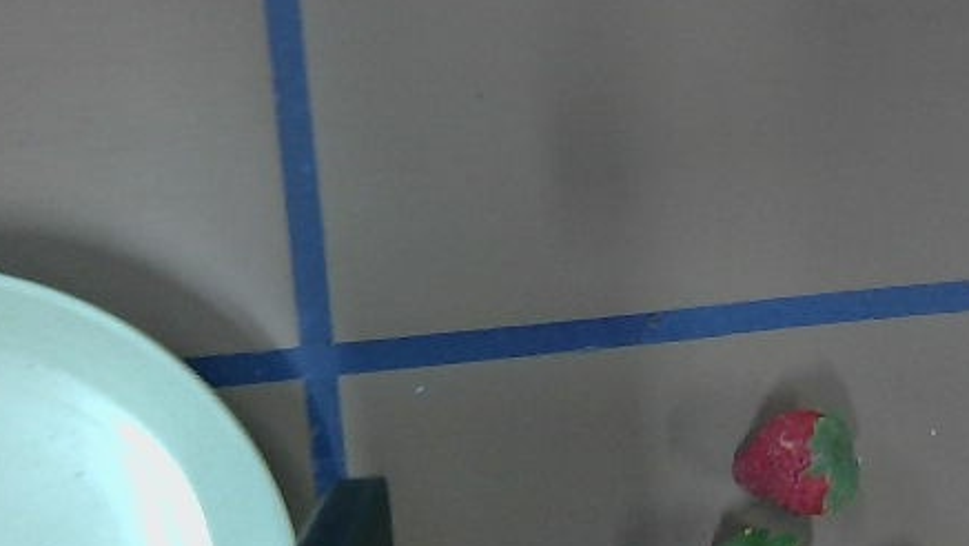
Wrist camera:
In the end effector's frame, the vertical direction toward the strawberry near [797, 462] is down.
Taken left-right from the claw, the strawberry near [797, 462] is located 3.5 centimetres to the right.
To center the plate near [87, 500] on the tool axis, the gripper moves 16.9 centimetres to the left and 6.0 centimetres down.
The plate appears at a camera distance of 29.8 centimetres.
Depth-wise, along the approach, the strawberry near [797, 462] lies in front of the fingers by 13.6 centimetres.
